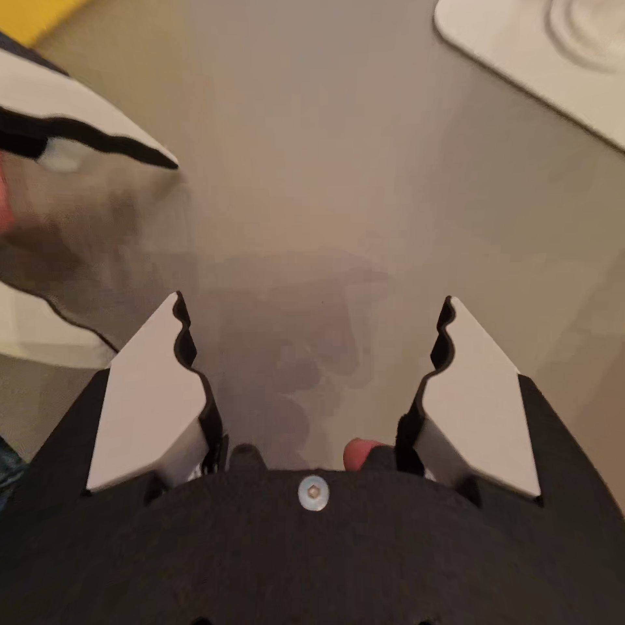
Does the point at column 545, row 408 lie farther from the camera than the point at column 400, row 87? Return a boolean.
False
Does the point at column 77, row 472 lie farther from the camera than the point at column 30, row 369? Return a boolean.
False
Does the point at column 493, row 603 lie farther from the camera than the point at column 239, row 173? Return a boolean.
False
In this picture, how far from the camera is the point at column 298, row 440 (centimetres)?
15.6
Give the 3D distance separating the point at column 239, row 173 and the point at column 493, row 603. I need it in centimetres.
21.6
